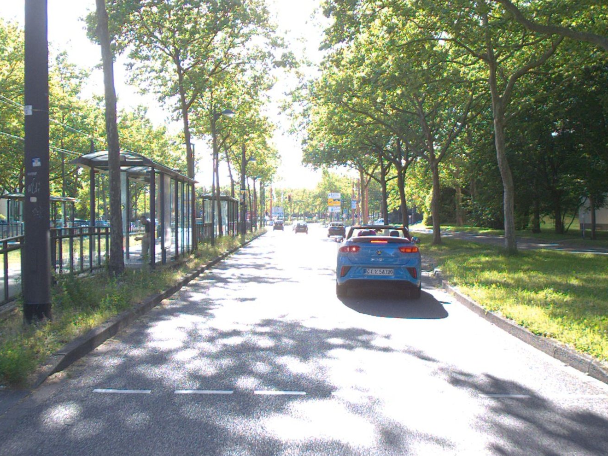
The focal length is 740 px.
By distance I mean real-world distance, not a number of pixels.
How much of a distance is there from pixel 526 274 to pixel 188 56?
18.0 m

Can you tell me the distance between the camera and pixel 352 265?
14.6 meters

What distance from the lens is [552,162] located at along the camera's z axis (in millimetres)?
49368

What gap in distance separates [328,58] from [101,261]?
27.6 feet

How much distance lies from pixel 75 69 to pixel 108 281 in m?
42.2

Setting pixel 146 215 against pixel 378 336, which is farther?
pixel 146 215

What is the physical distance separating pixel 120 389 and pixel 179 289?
9.45 meters

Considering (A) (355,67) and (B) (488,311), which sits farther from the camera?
(A) (355,67)

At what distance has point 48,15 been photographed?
955 centimetres

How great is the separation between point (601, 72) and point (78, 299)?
31.6m

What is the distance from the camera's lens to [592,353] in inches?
324

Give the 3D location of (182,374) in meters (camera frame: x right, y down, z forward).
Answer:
(-1.21, 1.39, 7.40)

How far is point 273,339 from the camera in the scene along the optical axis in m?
9.62

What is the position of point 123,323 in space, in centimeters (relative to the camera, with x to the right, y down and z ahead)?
(-250, 126, 1026)

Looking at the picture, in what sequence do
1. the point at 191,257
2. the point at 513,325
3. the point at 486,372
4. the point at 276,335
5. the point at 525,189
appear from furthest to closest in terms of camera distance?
the point at 525,189
the point at 191,257
the point at 513,325
the point at 276,335
the point at 486,372

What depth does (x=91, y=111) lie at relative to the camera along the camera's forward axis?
52.8 meters

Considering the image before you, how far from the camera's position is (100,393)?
6582 millimetres

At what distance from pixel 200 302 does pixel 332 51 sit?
30.6 feet

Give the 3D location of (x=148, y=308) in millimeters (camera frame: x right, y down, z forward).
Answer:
(-2547, 1258, 12150)

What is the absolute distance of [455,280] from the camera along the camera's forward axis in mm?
17628

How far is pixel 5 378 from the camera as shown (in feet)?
22.2

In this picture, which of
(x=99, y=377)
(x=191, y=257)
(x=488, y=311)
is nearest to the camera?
(x=99, y=377)

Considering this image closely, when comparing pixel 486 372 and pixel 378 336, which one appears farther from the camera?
pixel 378 336
